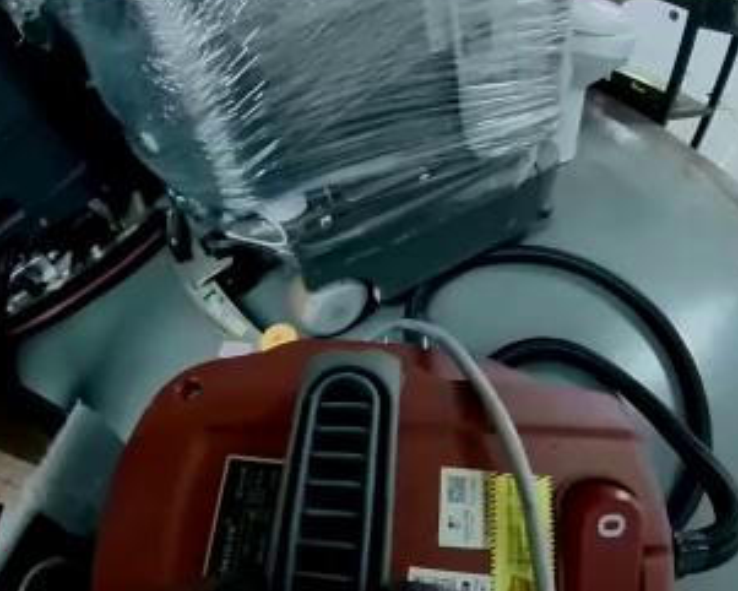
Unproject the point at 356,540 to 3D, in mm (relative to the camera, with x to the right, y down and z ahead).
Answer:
(-2, 63, 83)

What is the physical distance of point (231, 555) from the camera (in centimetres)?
9.9

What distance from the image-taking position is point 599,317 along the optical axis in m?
0.68

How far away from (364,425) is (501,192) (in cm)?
63.4

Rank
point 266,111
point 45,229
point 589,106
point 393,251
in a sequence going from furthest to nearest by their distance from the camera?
1. point 589,106
2. point 45,229
3. point 393,251
4. point 266,111

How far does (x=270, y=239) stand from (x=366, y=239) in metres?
0.14

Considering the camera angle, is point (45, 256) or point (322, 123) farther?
point (45, 256)

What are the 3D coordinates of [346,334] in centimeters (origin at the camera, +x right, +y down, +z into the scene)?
(-4.0, 7.0, 67.7)

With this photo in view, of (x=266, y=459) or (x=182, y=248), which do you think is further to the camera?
(x=182, y=248)

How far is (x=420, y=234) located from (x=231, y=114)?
342mm

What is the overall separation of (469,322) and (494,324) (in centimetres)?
4.5

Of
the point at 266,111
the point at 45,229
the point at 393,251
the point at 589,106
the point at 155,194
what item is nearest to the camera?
the point at 266,111

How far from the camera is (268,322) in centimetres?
71.9

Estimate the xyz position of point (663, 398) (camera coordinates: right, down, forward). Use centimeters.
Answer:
(52.9, 15.0, 56.5)

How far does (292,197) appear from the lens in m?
0.47

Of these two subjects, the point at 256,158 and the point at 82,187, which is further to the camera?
the point at 82,187

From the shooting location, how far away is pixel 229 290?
2.380 ft

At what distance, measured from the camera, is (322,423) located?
0.338 ft

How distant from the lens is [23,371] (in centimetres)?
70.5

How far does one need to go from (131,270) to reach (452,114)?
83.3 centimetres

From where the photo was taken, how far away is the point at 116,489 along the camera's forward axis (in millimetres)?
121

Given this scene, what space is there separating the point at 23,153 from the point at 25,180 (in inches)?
2.44

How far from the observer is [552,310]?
69.5 cm
